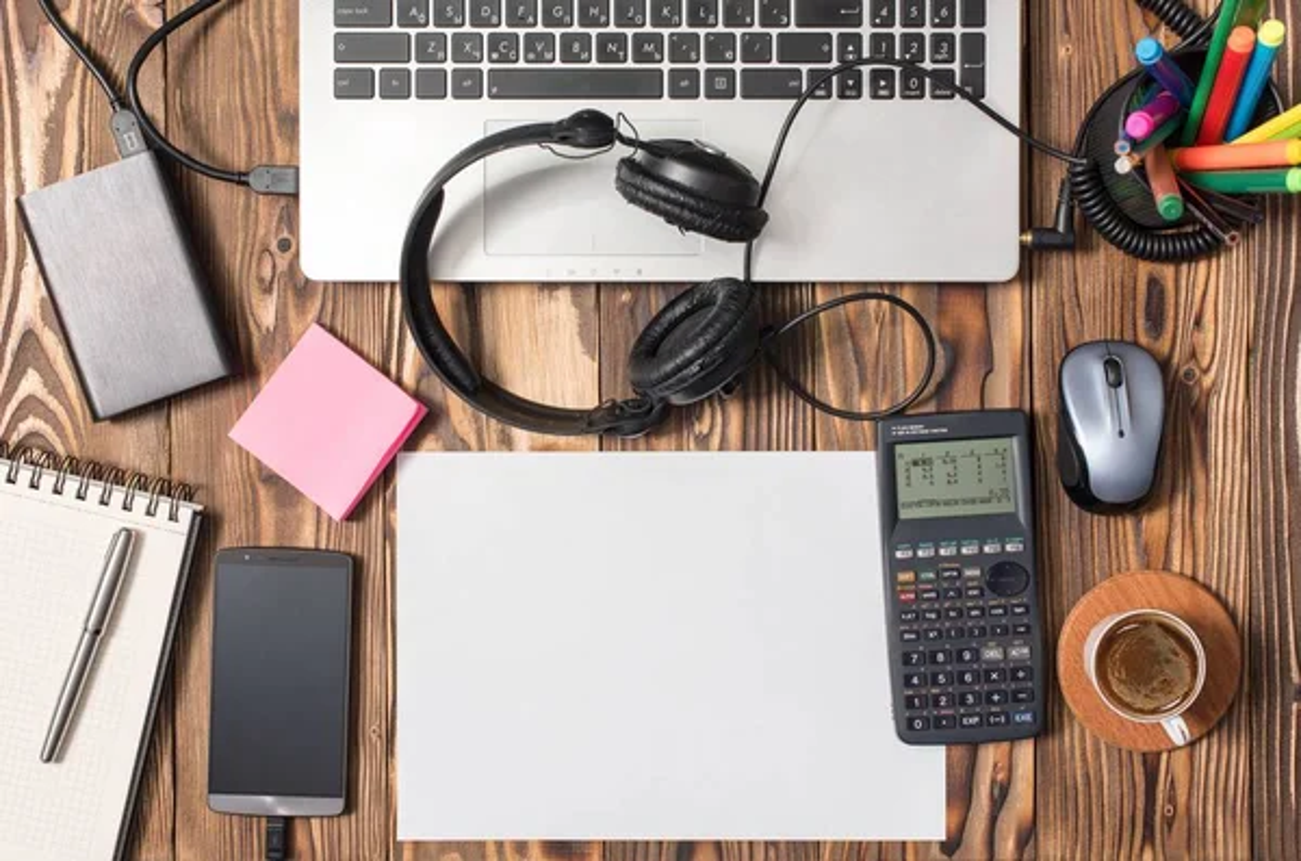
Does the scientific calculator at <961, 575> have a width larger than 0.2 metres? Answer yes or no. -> No.
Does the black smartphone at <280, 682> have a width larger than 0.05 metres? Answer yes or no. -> Yes.
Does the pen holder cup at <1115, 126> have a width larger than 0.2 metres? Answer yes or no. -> No.
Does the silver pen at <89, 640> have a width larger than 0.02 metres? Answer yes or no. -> No.
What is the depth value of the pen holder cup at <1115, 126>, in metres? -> It's about 0.973 metres away.
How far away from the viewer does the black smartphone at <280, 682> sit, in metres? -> I'd say 0.996 metres.
